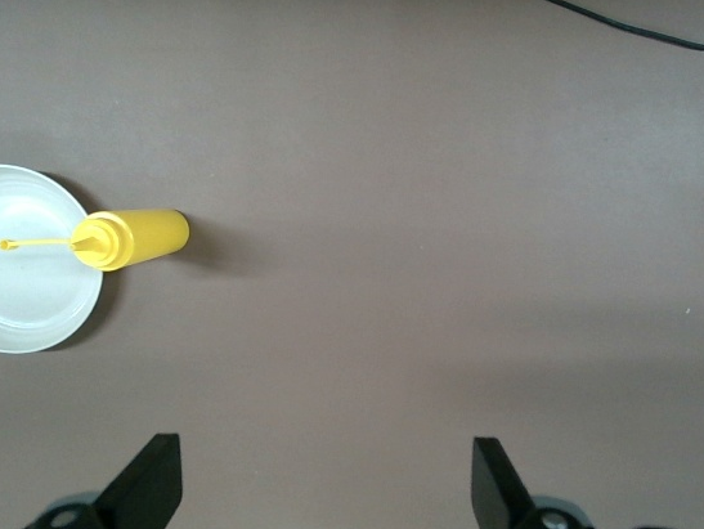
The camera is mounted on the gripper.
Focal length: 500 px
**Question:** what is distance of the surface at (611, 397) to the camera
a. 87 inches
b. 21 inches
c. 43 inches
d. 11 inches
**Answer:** b.

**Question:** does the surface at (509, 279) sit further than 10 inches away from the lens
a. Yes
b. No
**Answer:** a.

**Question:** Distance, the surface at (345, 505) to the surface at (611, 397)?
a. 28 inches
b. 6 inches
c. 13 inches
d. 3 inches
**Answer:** c.

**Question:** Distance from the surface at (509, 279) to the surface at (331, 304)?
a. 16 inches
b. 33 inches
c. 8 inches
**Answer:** c.

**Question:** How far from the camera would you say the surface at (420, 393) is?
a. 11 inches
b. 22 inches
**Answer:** b.

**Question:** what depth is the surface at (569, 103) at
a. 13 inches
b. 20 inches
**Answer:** b.

